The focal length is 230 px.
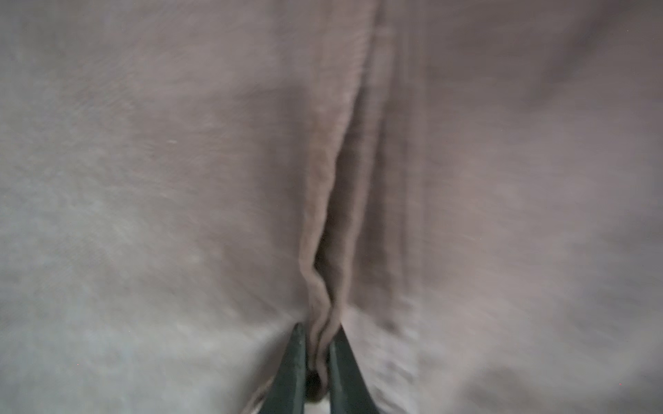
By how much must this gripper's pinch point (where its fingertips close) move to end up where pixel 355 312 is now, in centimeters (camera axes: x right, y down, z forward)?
(1.9, -0.4, 1.2)

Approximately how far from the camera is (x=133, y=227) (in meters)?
0.086

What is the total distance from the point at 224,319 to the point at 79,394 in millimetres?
71

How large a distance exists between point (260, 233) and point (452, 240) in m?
0.079

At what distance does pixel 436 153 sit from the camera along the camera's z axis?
0.290 feet

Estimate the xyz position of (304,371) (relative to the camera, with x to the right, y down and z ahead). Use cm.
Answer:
(-0.3, 4.9, 7.2)

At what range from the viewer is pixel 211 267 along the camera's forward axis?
0.094 meters

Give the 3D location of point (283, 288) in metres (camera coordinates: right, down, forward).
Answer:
(-0.014, 0.035, 0.102)

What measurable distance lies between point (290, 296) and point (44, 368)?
107mm

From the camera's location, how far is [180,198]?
86 millimetres

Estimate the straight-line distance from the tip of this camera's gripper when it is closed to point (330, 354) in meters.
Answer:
0.018

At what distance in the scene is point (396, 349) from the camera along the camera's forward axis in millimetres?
108

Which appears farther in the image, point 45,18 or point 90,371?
point 90,371

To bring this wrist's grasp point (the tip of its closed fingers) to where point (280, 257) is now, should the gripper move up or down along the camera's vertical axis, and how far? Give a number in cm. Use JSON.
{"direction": "up", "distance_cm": 2.9}

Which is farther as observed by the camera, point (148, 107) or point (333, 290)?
point (333, 290)

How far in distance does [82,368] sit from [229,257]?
0.255 ft

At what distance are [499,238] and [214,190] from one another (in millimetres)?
114

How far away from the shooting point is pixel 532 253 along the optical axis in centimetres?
9.4

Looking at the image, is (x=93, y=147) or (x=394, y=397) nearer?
(x=93, y=147)

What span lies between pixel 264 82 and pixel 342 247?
0.066 m

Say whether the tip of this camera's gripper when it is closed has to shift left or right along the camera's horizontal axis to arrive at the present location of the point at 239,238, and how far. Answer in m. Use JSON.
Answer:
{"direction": "left", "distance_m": 0.030}

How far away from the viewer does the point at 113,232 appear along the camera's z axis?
0.086m

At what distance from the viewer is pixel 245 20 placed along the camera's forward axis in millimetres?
73

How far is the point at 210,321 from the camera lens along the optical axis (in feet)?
0.325

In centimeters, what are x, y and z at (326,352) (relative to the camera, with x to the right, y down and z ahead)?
(0.4, 5.2, 8.6)
